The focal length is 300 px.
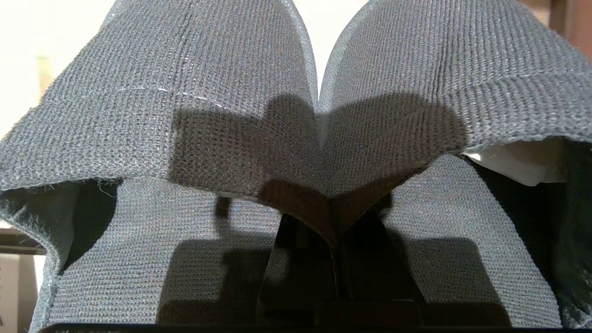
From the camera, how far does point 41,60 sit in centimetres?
52.3

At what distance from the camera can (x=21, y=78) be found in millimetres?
525

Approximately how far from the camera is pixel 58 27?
518 millimetres

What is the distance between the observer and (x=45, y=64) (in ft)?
1.717

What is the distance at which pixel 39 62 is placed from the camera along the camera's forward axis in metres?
0.523

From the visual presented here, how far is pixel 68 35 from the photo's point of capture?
20.45 inches

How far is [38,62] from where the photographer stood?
0.523m
